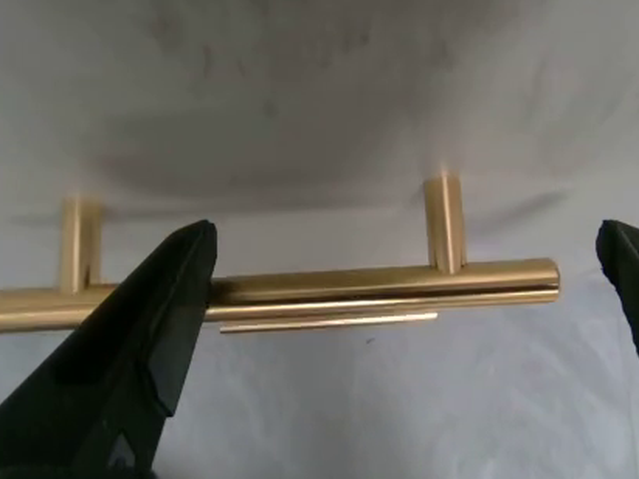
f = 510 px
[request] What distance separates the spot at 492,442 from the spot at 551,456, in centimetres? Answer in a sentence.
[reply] The spot at 492,442 and the spot at 551,456 sit about 6.4 centimeters from each other.
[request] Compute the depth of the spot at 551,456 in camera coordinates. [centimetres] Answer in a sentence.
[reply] Relative to the camera, the spot at 551,456 sits at a depth of 50.8 centimeters.
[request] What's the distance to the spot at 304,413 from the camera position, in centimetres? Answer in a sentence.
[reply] The spot at 304,413 lies at roughly 52.9 centimeters from the camera.
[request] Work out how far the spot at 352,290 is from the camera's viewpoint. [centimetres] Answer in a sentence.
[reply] The distance between the camera and the spot at 352,290 comes out to 14.3 centimeters.
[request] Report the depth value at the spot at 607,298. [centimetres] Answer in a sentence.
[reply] From the viewpoint of this photo, the spot at 607,298 is 52.8 centimeters away.
